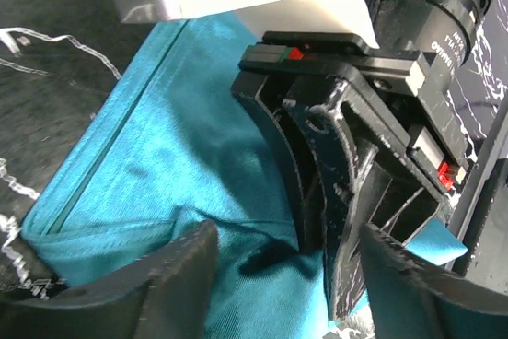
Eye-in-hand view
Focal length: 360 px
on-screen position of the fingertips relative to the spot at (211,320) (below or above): Above.
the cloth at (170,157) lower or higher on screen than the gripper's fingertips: Higher.
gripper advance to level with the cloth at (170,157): 1.2 inches.
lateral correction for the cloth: Left 2.1 inches.
